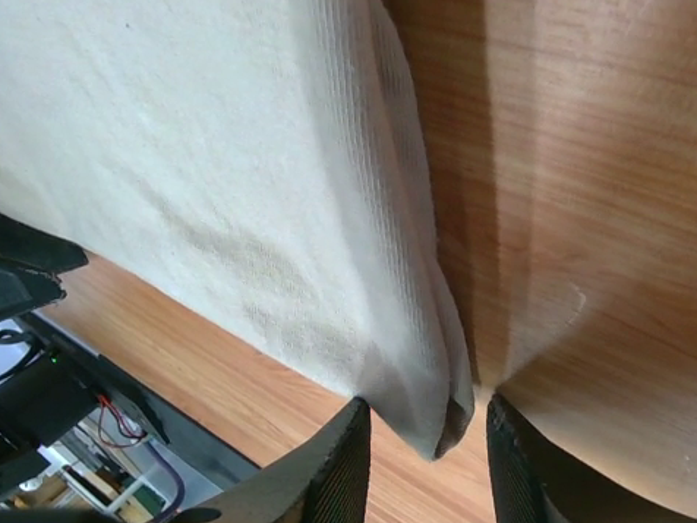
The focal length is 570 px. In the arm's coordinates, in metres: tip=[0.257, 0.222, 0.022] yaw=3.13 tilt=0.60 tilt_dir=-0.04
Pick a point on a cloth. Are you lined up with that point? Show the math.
Cloth: pixel (211, 132)
Where the gripper would land, going straight down: (430, 406)
Gap right in the image ≈ -0.054 m
Gap up in the image ≈ 0.063 m
Image right, in the arm's axes = (cos(yaw), sin(yaw)) = (cos(3.13), sin(3.13)) = (-1.000, 0.012)
Image up, in the arm's axes = (-sin(yaw), cos(yaw)) = (-0.012, -1.000)
Move = gap right * image right + gap up * image up = -0.054 * (-1.000, 0.012) + 0.063 * (-0.012, -1.000) = (0.053, -0.064) m
Goal = tip + move = (0.257, 0.222) + (0.053, -0.064) = (0.310, 0.158) m
Length of the move = sqrt(0.053^2 + (-0.064)^2) = 0.083 m
Lined up (within 0.02 m)? 0.083 >= 0.02, so no
